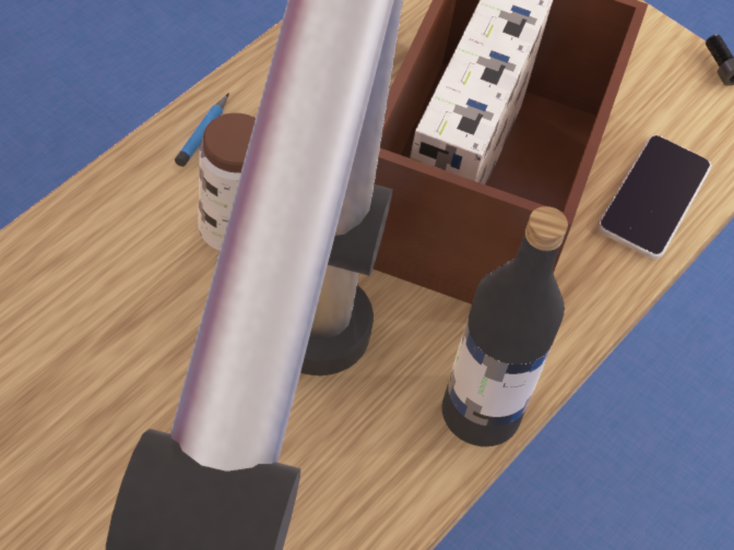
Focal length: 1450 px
Checking: how far is the bolt at (725, 61) from my camera right now? Roughly is fine. Write numbers in words. one hundred sixty-one centimetres
Checking: how far is the phone at (654, 196) from my camera right now? Roughly is fine. Write numbers in words. one hundred fifty-two centimetres
Checking: how far is the bottle at (507, 337) from my camera right now? Roughly is fine. Write numbers in words. one hundred nineteen centimetres
Checking: how far is the marker at (198, 133) from my camera right now? Roughly is fine. Write numbers in words. one hundred forty-nine centimetres
Checking: how far is the spot at pixel (305, 386) from my camera right now? Roughly is fine. Write numbers in words. one hundred thirty-five centimetres
Checking: how far is the spot at pixel (205, 406) from my camera right now? Roughly is fine. Write numbers in words. seventy-six centimetres
